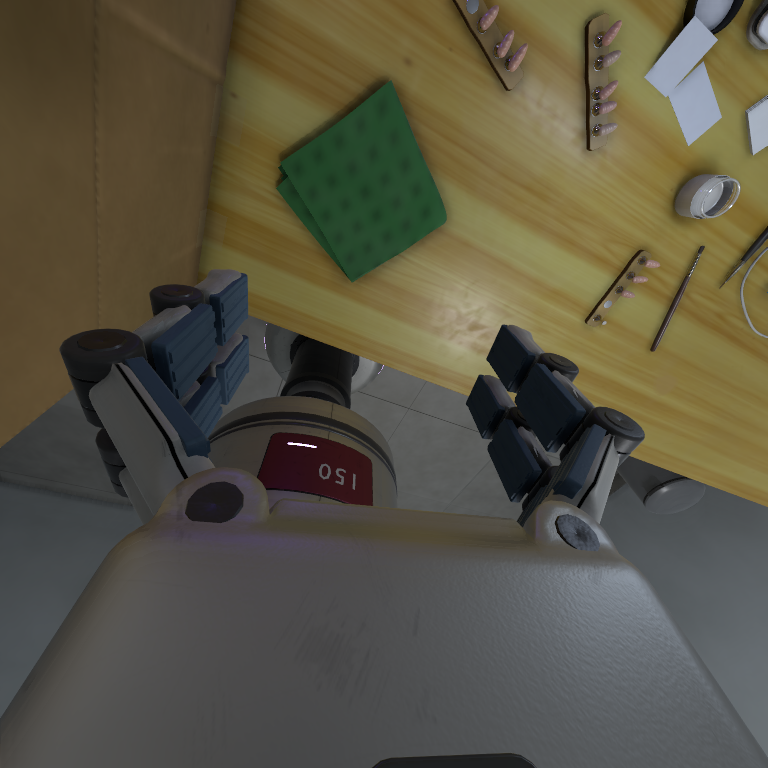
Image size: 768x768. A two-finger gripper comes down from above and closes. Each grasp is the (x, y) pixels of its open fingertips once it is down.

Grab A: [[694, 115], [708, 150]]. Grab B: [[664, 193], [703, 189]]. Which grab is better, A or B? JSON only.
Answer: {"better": "B", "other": "misses"}

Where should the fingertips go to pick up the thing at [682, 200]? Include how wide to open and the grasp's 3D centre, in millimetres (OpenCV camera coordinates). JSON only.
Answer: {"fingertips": [[668, 218], [706, 167]], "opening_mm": 59, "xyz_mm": [388, -243, 413]}

